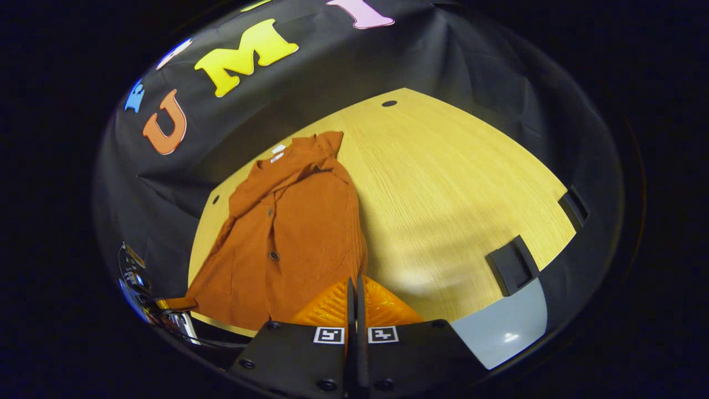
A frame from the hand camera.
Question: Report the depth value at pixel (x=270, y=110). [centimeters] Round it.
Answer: 52 cm or so.

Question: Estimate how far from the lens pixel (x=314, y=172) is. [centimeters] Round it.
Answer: About 40 cm from the camera.

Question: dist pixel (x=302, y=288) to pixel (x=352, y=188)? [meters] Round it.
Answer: Best guess: 0.20 m.

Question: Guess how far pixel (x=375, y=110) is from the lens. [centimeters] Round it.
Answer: The camera is 52 cm from pixel (x=375, y=110).

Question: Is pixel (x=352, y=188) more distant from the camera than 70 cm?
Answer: no

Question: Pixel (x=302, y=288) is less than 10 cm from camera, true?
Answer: no

